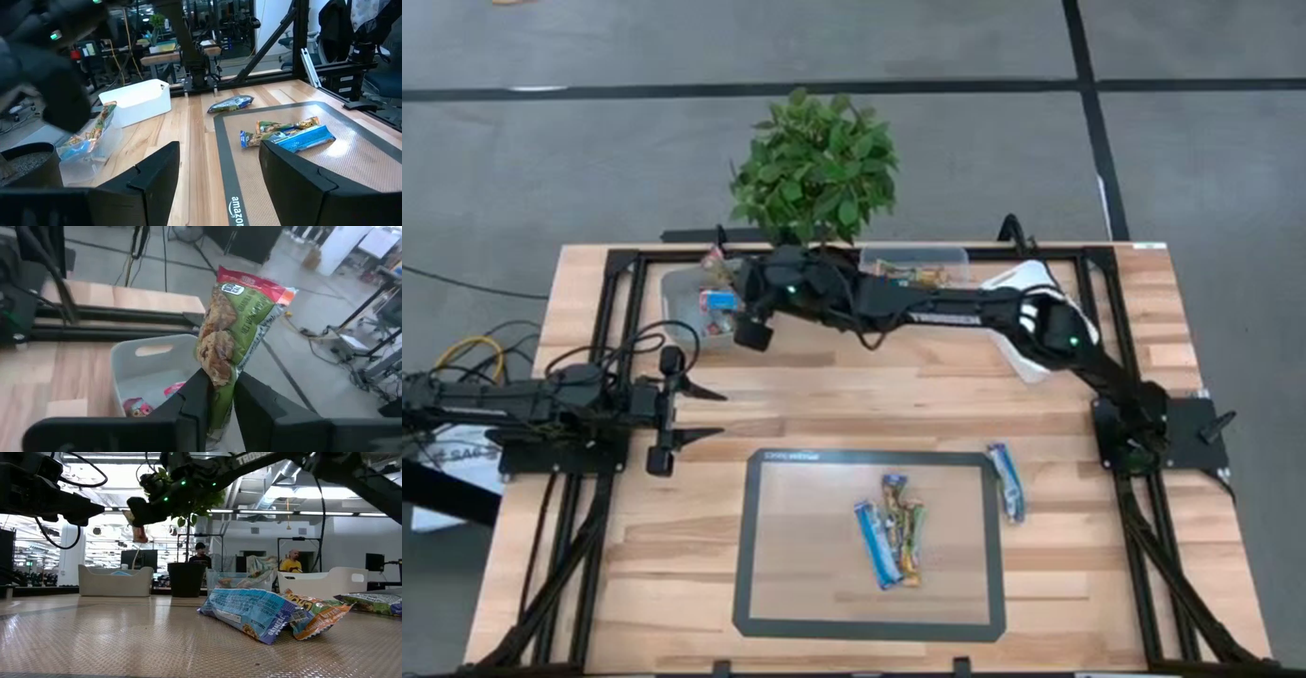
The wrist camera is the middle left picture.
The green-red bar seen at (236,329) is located 31 millimetres from the end effector's fingertips.
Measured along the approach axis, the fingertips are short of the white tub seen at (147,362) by 189 millimetres.
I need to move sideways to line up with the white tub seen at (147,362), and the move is 93 millimetres left.
